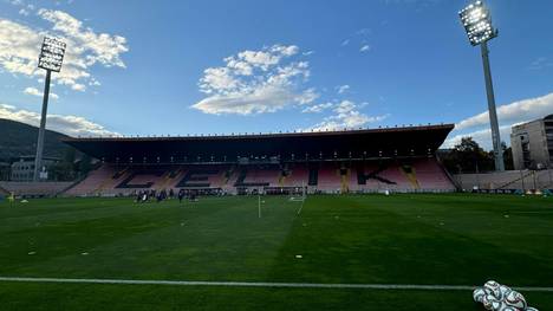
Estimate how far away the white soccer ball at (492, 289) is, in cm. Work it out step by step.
Endpoints: (495, 281), (495, 297)
Physical size ≈ 23.7 cm
Size in the image = 297 − 281 = 16 px
Focal length ≈ 310 px
Distance = focal length × physical size ÷ size in the image = 310 × 23.7 ÷ 16 = 459.2 cm
